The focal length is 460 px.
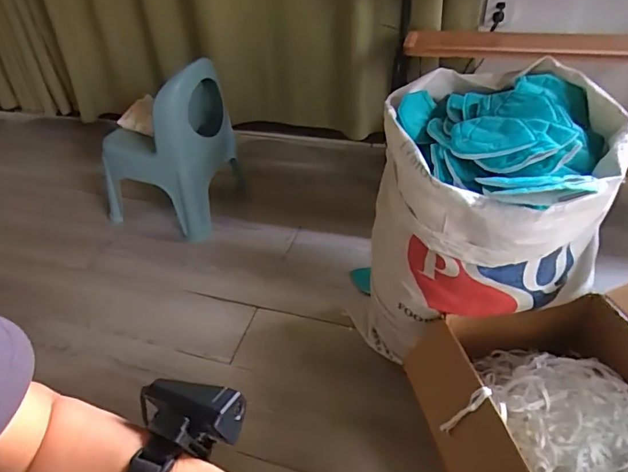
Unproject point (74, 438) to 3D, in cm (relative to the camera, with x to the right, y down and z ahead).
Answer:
(-16.3, 13.7, 31.0)

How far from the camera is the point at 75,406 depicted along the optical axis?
0.337m

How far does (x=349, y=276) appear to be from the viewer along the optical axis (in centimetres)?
133.8

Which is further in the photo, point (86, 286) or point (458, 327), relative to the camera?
point (86, 286)

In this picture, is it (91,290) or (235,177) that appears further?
(235,177)

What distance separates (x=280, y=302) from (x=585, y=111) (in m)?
0.846

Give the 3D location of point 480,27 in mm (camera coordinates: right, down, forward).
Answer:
(565, -714, 1566)

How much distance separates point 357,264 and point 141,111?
83.6cm

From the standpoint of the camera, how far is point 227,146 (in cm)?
144.0

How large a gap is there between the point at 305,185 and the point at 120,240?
673 mm

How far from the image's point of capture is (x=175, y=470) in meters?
0.287

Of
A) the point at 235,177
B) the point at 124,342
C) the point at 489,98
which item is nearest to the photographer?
the point at 489,98

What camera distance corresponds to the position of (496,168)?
68.6 cm

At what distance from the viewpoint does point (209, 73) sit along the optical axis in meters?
1.304

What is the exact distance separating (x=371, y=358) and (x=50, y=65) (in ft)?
5.620

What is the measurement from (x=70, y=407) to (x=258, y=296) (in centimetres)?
97.2

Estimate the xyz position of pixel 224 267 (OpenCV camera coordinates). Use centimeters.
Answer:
(-27.5, 9.2, 138.2)

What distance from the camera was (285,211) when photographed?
1.580 m

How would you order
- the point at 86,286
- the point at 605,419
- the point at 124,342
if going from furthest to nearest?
the point at 86,286
the point at 124,342
the point at 605,419

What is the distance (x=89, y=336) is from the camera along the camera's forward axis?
1214 mm

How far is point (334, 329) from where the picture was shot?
1.220 meters

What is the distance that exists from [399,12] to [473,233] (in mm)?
1297

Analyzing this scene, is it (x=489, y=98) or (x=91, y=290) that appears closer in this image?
(x=489, y=98)
